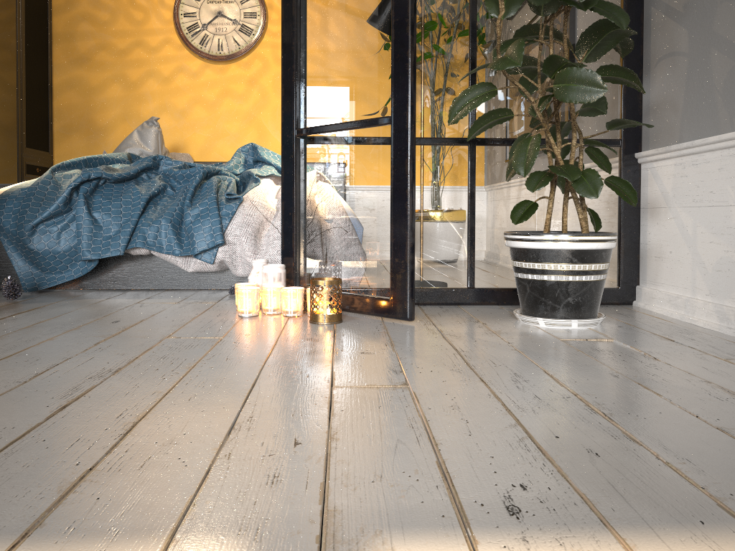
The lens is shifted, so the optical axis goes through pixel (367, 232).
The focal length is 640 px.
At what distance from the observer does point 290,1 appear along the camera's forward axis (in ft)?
7.86

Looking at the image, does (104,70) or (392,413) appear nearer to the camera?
(392,413)

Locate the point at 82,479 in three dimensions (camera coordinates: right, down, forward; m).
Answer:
(-0.37, 0.32, 0.83)

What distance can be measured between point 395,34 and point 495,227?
859 millimetres

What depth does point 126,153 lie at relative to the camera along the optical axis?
3.40m

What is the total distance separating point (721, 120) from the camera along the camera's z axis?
1.96 meters

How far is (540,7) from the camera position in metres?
2.03

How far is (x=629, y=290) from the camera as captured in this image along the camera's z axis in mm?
2493

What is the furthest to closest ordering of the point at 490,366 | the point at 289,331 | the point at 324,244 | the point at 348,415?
1. the point at 324,244
2. the point at 289,331
3. the point at 490,366
4. the point at 348,415

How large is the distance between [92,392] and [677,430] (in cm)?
105

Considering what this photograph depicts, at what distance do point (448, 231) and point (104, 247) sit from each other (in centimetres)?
148

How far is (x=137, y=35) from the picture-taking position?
16.4ft

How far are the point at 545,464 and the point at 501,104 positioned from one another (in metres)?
1.81

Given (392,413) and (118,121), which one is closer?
(392,413)

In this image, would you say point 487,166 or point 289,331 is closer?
point 289,331

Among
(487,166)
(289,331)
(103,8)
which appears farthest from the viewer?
(103,8)

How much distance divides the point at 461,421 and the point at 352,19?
5.11 feet

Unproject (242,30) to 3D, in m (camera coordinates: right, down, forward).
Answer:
(-0.98, -1.59, 4.99)

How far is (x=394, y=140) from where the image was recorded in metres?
2.05

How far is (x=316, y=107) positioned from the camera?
2.33 m

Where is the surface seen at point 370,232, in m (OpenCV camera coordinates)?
(0.01, 0.00, 2.14)

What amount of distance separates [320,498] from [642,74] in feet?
7.37

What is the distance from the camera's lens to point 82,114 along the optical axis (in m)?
5.00
